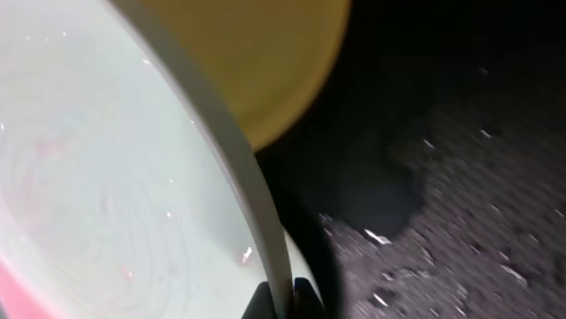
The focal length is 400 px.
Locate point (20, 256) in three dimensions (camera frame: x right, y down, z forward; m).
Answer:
(-0.109, 0.040, 0.159)

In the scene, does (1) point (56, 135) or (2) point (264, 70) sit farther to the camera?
(2) point (264, 70)

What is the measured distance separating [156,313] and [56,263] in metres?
0.05

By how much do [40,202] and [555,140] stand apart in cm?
20.7

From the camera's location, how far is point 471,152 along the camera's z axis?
179 millimetres

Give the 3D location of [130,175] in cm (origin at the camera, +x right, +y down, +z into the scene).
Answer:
(-4.7, 0.5, 12.2)

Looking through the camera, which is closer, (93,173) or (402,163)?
(93,173)

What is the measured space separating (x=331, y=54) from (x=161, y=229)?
0.12m

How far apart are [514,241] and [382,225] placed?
0.188 feet

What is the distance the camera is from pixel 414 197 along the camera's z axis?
190mm

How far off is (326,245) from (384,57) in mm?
99

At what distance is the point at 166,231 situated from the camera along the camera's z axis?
122 millimetres

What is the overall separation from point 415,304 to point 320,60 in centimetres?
12.9

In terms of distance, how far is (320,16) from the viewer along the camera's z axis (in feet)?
0.63

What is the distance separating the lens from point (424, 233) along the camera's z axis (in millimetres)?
189

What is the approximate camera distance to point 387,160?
0.633ft

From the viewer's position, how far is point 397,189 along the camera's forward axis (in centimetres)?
19.2

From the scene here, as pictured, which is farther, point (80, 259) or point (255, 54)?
point (255, 54)

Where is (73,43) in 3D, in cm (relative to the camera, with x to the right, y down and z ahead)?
(-6.0, -3.3, 11.1)

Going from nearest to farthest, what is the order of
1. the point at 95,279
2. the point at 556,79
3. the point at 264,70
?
the point at 95,279 → the point at 556,79 → the point at 264,70

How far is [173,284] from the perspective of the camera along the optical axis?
12.8 centimetres

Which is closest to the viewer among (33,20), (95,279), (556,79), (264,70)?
(33,20)

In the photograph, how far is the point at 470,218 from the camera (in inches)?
7.15
